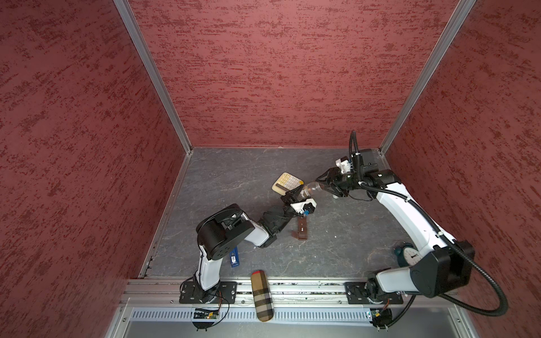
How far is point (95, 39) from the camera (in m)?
0.64
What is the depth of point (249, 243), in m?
0.88
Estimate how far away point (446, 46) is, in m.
0.80
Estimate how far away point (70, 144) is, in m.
0.56
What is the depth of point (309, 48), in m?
0.82
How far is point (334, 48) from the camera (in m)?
0.82
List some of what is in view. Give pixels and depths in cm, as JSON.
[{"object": "plaid glasses case", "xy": [262, 294], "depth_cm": 72.6}, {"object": "aluminium front rail", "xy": [261, 309], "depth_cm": 70.5}]
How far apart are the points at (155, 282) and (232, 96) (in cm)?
86.1
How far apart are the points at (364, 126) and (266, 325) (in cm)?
103.5
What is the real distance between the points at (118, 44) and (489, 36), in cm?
124.5
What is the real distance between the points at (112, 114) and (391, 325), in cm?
119.4
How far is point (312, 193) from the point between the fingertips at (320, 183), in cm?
4.8
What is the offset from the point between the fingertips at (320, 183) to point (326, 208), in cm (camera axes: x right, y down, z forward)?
7.2, 13.7, 18.6
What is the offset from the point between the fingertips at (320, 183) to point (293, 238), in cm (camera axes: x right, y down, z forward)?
-9.9, 24.7, 8.8
